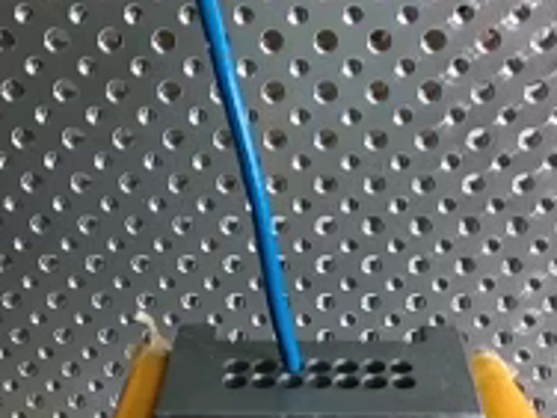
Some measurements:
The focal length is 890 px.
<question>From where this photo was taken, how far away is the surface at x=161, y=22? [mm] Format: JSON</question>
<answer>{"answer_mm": 324}</answer>
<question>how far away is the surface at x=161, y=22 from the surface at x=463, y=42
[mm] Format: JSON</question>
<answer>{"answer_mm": 109}</answer>
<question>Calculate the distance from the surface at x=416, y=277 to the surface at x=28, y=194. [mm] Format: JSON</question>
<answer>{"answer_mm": 163}</answer>
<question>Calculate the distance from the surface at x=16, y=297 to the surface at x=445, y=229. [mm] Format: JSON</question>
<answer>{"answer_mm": 187}</answer>
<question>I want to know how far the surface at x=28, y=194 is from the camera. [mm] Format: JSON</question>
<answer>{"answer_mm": 365}</answer>
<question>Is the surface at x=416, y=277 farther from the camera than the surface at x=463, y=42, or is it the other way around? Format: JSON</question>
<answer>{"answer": "surface at x=416, y=277"}</answer>
